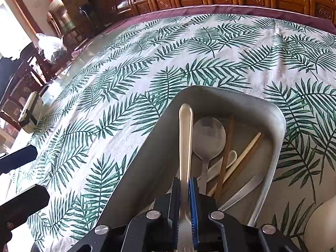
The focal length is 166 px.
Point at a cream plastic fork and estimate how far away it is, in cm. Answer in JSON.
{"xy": [185, 132], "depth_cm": 13.9}
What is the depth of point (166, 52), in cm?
35.1
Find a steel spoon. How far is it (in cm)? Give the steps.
Position in the image: (209, 135)
Opposite edges: (207, 182), (210, 116)
Size in pixels = √((210 − 207)² + (182 − 116)²) = 66 px
Real size ≈ 7.7 cm
Depth = focal length × real size / size in pixels = 166 × 7.7 / 66 = 19.4 cm
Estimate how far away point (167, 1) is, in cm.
95.4
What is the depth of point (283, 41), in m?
0.279
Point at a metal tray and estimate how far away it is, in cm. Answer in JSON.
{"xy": [279, 122], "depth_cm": 14.2}
